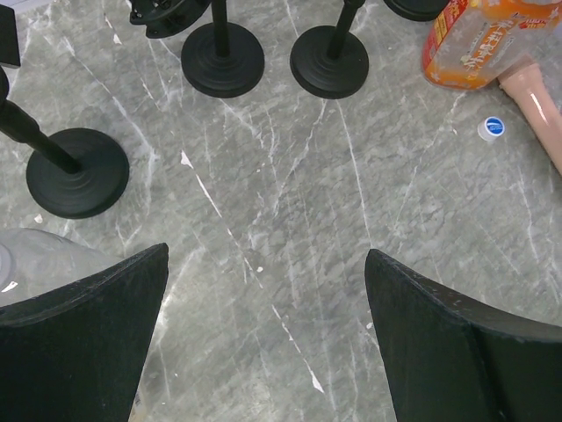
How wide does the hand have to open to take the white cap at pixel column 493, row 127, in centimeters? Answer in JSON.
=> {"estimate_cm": 3.5}
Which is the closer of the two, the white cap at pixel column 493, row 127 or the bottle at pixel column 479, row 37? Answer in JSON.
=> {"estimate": "bottle"}
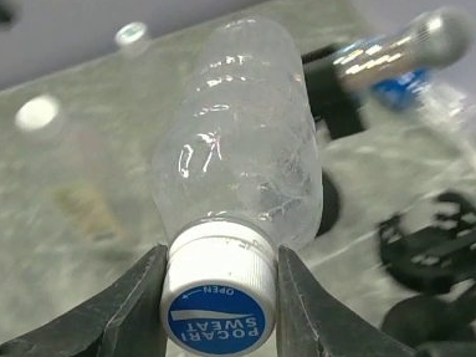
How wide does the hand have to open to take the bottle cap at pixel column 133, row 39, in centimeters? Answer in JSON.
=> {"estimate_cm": 3.8}
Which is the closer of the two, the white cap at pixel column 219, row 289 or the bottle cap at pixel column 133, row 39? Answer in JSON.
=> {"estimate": "white cap"}
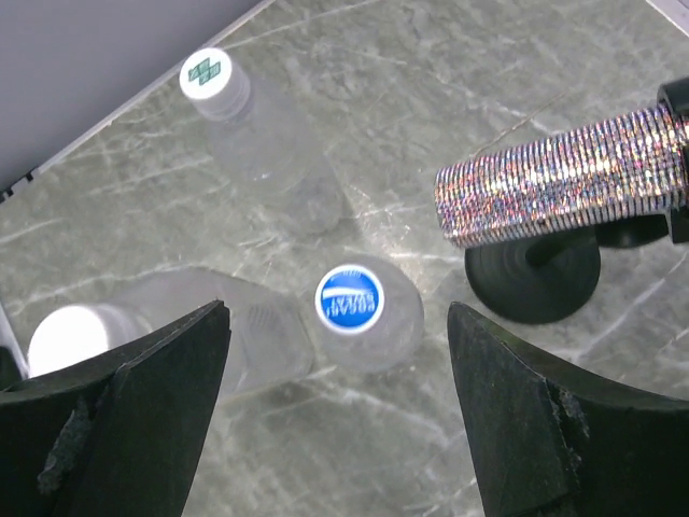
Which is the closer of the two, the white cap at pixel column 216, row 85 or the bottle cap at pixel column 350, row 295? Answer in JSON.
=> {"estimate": "bottle cap"}
